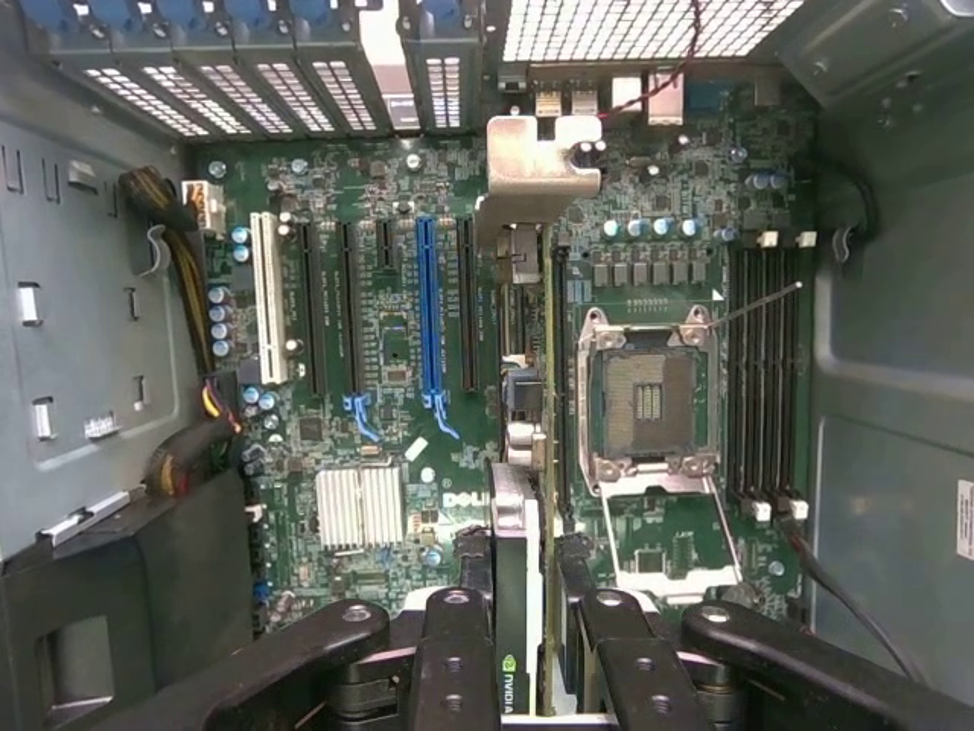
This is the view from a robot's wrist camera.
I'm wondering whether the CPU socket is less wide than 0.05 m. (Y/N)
N

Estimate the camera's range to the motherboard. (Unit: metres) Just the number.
0.315

